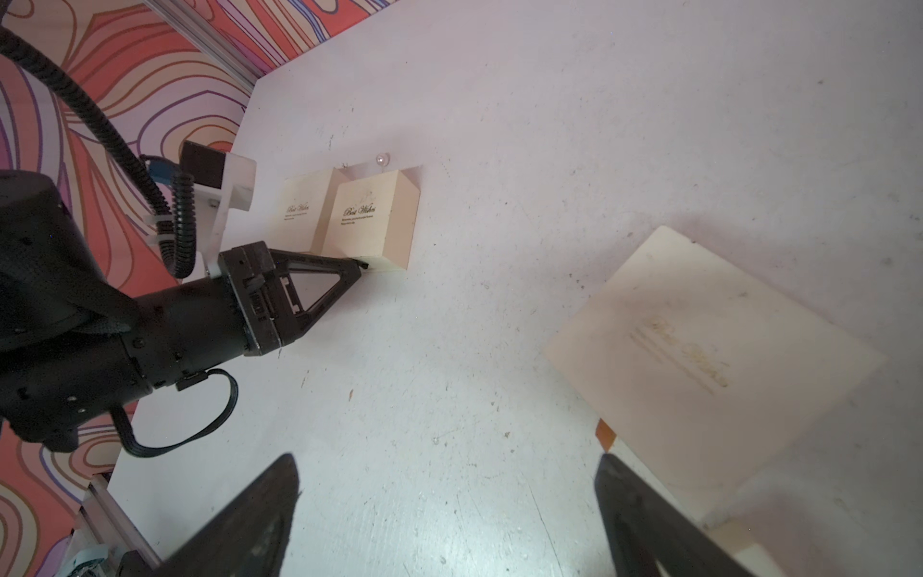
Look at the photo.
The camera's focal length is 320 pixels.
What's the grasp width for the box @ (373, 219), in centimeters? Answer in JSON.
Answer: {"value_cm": 8.6}
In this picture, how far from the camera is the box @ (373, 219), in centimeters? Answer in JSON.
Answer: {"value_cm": 29.5}
